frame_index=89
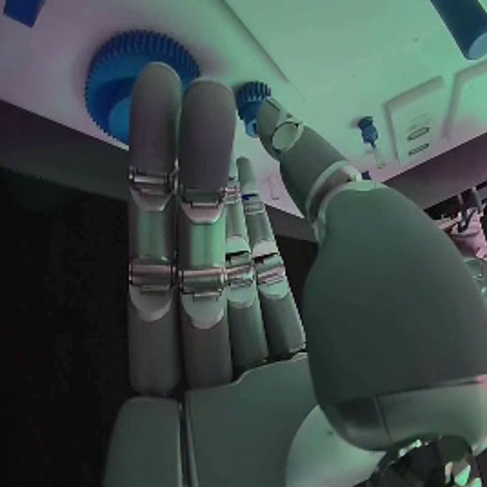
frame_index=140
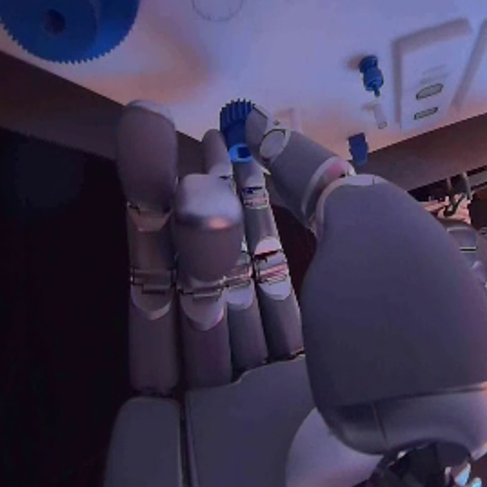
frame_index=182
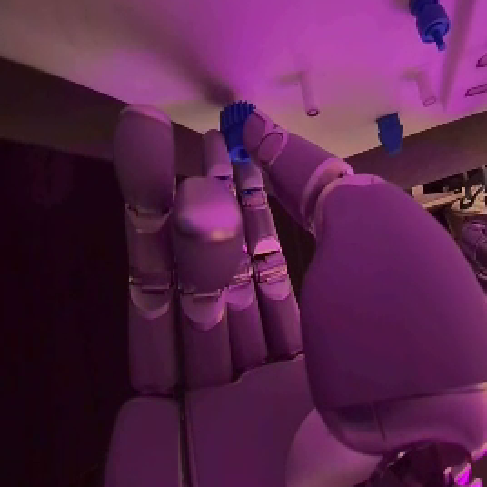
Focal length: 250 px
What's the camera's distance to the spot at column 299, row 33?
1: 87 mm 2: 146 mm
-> 1
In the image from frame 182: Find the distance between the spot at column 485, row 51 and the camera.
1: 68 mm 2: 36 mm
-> 1
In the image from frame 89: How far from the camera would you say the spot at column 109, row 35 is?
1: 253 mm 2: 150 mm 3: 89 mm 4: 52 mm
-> 3
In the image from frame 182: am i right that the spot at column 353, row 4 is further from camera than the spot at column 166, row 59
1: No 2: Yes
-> 1
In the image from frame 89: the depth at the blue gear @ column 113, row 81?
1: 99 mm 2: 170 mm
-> 1
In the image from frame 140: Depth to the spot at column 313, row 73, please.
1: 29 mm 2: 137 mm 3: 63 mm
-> 2
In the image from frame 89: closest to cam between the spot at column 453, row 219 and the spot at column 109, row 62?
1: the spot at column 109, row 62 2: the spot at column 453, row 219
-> 1
